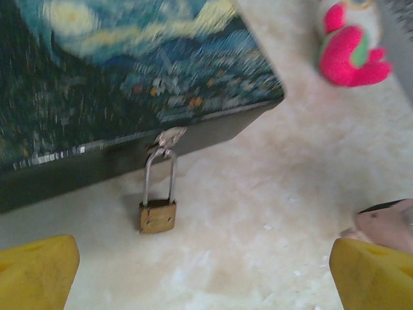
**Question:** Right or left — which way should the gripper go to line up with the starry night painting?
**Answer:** left

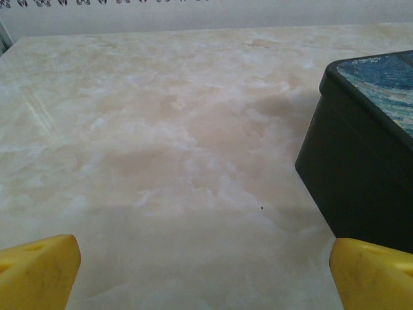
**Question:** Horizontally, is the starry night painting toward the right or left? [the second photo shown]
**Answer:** right

